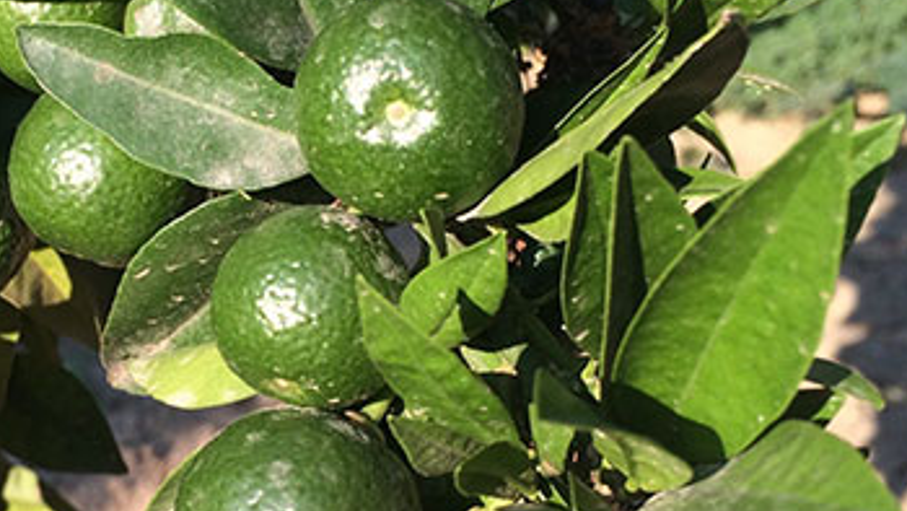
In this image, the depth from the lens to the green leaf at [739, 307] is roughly 447 mm.
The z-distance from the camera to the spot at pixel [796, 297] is 438 mm.
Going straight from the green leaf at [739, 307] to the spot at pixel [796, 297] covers 13 mm.
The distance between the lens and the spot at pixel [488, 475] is 484 mm.
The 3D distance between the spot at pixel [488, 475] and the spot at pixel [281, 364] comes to 55 mm.
